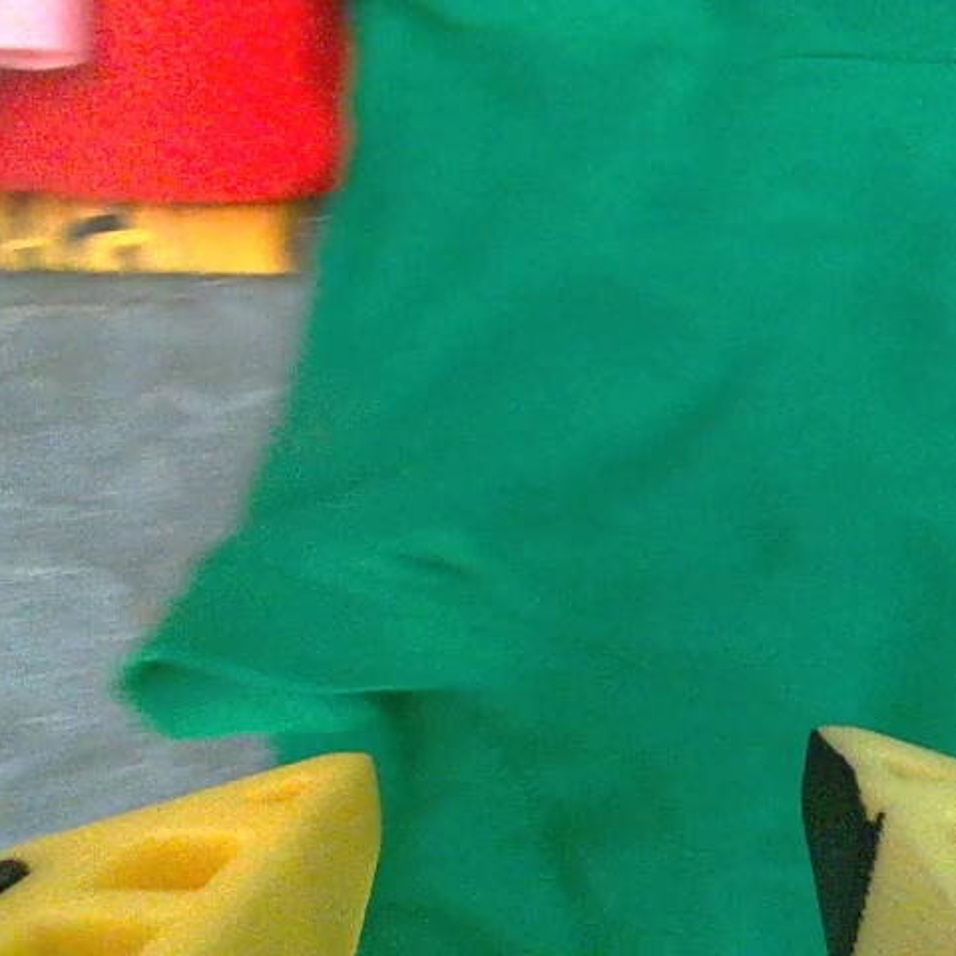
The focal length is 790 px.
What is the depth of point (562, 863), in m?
0.15
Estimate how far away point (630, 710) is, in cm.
15.1
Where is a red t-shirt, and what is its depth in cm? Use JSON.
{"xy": [150, 100], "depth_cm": 13.9}
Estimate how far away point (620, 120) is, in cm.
15.5
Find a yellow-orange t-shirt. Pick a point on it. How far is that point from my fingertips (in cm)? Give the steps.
Where the fingertips would meet: at (587, 769), depth: about 9.4 cm
Yellow-orange t-shirt: at (130, 236), depth: about 15.4 cm
Forward = object depth - fingertip depth = 15.4 - 9.4 = 6.0 cm
Right of the fingertips: about -9.0 cm
Down from the fingertips: about -8.3 cm
Distance = sqrt(forward^2 + right^2 + down^2) = sqrt(6.0^2 + (-9.0)^2 + (-8.3)^2) = 13.6 cm
